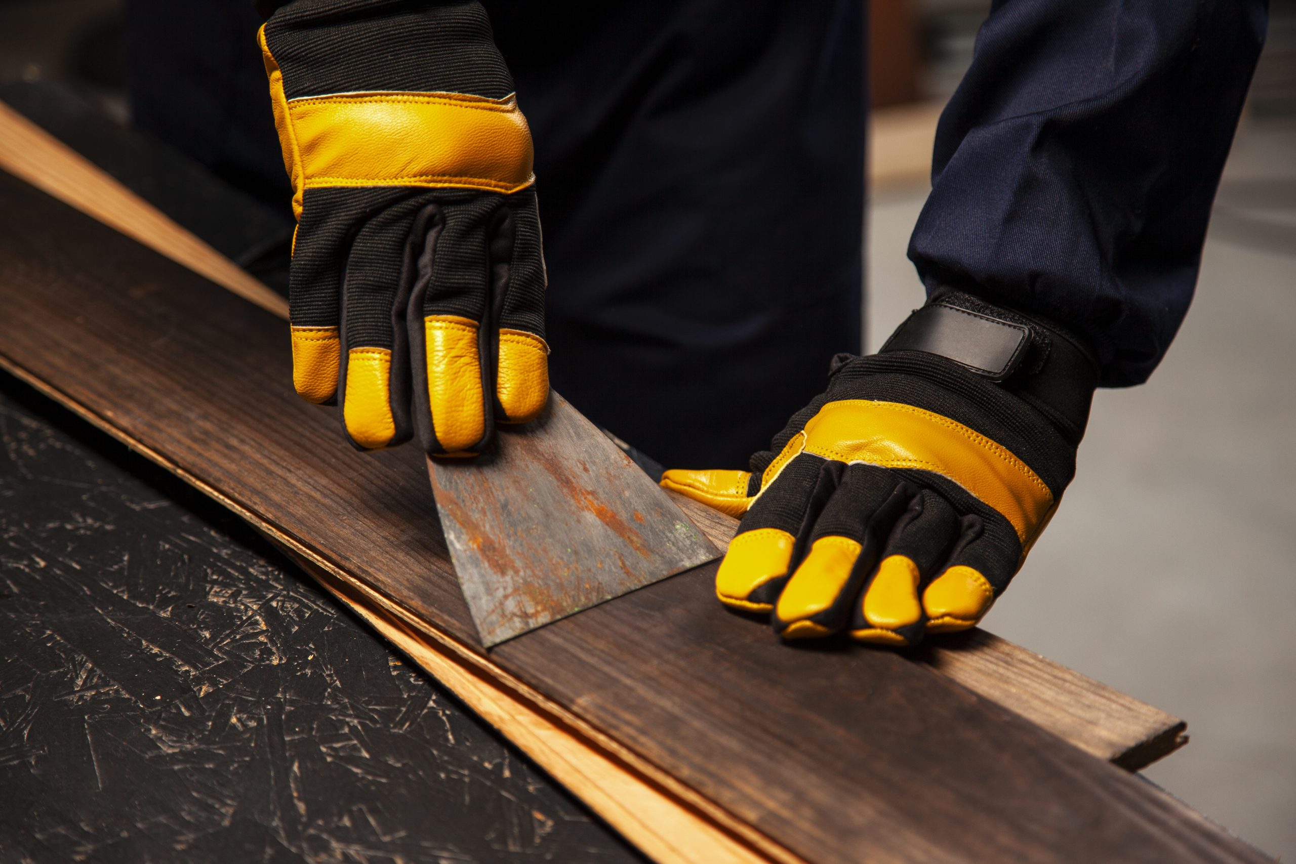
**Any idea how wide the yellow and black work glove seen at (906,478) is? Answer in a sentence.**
The width across the yellow and black work glove seen at (906,478) works out to 11.0 centimeters.

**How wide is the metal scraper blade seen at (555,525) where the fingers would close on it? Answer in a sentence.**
To fit around the metal scraper blade seen at (555,525), the fingers should spread 9.0 centimeters.

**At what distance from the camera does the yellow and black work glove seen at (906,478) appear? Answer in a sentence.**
Along the camera's viewing axis, the yellow and black work glove seen at (906,478) is 53.8 centimeters out.

